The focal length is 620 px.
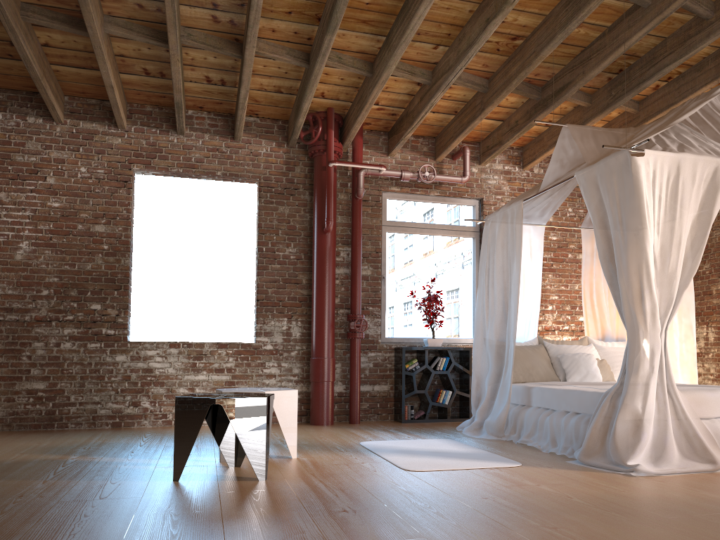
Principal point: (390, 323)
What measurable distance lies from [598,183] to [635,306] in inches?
37.8

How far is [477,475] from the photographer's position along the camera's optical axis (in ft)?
12.4

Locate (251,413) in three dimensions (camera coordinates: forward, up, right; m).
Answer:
(3.59, -0.52, -0.81)

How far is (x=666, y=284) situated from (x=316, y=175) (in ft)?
13.1

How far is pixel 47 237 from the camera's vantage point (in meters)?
6.20

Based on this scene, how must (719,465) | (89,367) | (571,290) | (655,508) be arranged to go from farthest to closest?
(571,290) → (89,367) → (719,465) → (655,508)

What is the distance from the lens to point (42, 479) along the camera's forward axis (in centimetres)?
361

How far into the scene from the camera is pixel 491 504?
304cm

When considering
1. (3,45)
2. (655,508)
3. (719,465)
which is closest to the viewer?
(655,508)

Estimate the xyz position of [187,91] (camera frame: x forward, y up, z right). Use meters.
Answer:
(6.25, 2.34, -2.06)

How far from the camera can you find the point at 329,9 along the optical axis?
4.69 metres

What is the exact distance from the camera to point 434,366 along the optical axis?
710 cm

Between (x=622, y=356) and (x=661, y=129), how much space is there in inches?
105

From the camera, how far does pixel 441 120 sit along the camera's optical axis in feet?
22.9

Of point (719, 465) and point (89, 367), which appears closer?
point (719, 465)

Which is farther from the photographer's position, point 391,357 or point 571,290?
point 571,290

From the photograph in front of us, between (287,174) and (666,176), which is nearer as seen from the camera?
(666,176)

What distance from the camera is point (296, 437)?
14.6 ft

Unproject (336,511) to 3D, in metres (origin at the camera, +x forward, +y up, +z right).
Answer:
(2.89, -0.87, -0.25)

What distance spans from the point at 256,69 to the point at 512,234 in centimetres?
286

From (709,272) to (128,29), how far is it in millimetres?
7091

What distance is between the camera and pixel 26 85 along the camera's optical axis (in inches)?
240

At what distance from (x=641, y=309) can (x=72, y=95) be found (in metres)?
5.83
